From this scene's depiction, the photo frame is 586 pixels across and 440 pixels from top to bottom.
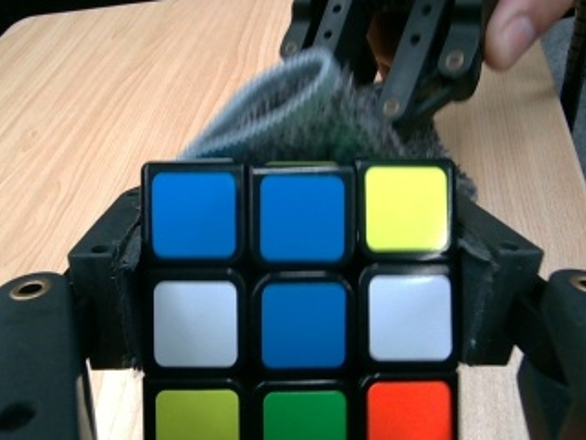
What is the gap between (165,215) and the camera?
7.6 centimetres

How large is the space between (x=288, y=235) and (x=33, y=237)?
0.881 ft

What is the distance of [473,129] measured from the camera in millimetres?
272

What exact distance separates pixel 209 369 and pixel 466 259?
0.05m

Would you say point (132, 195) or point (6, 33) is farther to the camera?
point (6, 33)

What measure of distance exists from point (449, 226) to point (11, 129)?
418 millimetres

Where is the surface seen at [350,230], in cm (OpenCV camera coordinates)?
(1.1, 0.2, 7.7)

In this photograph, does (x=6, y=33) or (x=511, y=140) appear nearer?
(x=511, y=140)

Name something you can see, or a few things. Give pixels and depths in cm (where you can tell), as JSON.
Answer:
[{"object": "cloth", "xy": [303, 114]}, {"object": "cube", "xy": [301, 303], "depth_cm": 7.9}]

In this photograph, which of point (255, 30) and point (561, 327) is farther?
point (255, 30)

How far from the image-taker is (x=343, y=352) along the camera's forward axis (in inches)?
3.11

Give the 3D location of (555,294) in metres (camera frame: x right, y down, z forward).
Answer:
(0.044, 0.012, 0.070)

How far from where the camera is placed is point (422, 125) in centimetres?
14.1

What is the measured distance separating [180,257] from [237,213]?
14 mm

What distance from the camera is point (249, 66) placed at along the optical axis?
0.36 metres

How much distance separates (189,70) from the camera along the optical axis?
36.9cm

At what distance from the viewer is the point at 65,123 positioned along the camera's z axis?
349mm

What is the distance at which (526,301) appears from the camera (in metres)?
0.07
